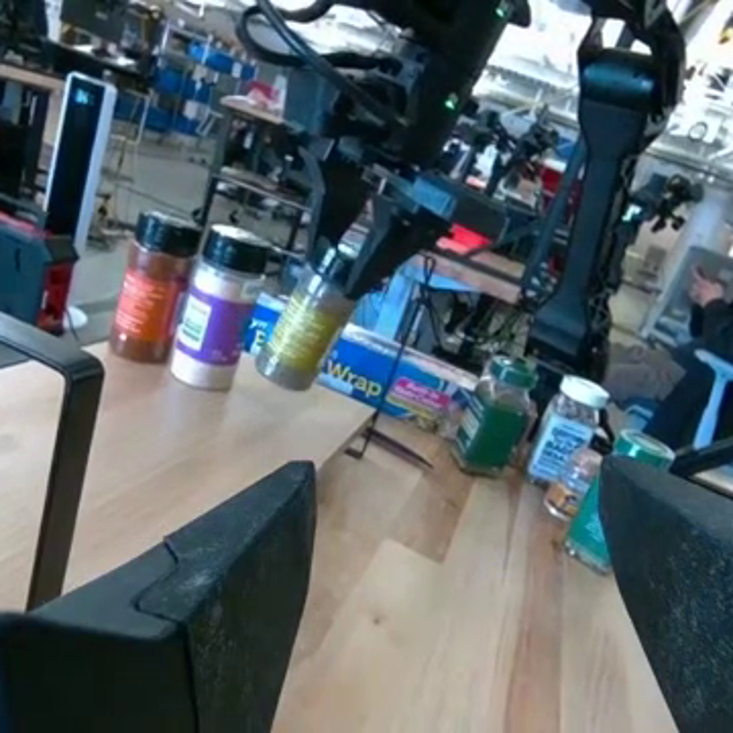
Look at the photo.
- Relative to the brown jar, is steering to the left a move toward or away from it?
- Toward
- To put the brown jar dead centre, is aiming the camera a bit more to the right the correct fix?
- No
